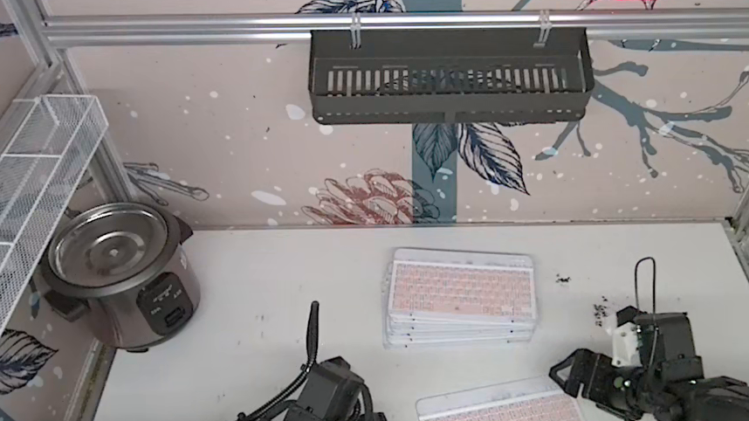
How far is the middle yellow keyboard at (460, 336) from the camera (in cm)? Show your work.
Actual span ≈ 24.8 cm
Opposite edges: (385, 341), (534, 332)
Span in pixels = √((534 − 385)² + (341 − 332)²) = 149 px
Focal length ≈ 630 px
Distance from the camera = focal length × actual span ÷ span in pixels = 630 × 24.8 ÷ 149 = 104.9 cm
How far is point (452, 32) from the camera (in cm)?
93.1
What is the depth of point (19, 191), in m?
0.852
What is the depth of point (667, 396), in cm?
71.4
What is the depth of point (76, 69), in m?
1.010
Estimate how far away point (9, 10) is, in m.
0.902
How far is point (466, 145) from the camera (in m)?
1.149
